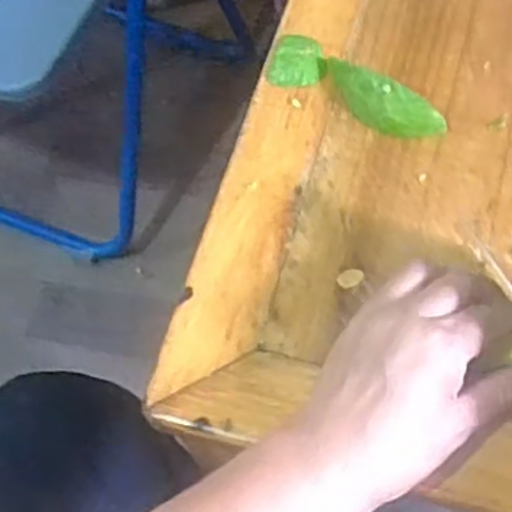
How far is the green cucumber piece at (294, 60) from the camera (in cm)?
55.1
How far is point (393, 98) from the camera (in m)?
0.51
